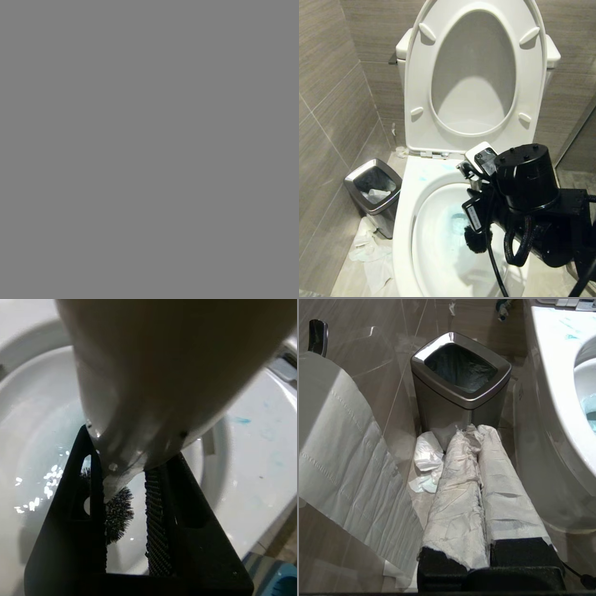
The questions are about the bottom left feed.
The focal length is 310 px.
Which is nearer to us in this shot, the blue-and-grey brush holder at (288, 590) or pixel (277, 445)?
Answer:
Pixel (277, 445)
how far away is the blue-and-grey brush holder at (288, 590) from pixel (249, 406)
Answer:
0.44 m
Which is closer to the camera if you compare pixel (218, 441) and pixel (27, 340)?
Answer:
Pixel (27, 340)
does the camera sit more than 0.6 m from pixel (12, 360)
Yes or no?
Answer:
No
Pixel (249, 406) is how far from the camera?
Answer:
0.36 m
